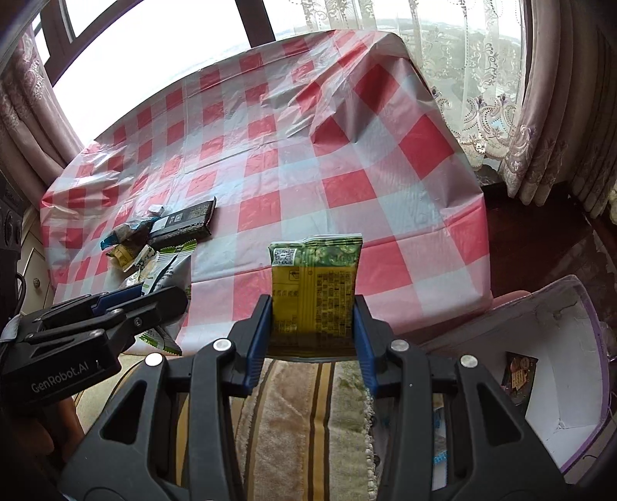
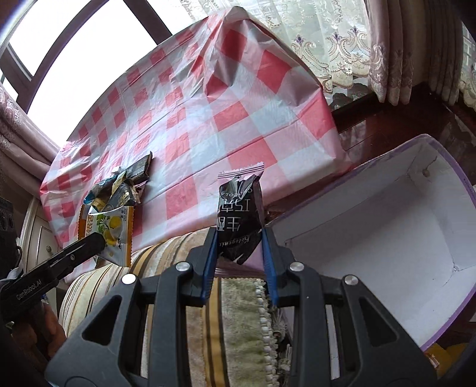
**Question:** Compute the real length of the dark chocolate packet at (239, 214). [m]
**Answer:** 0.067 m

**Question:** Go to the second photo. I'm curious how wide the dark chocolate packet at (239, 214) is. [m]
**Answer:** 0.031 m

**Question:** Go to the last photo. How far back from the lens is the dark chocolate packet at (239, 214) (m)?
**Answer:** 0.116 m

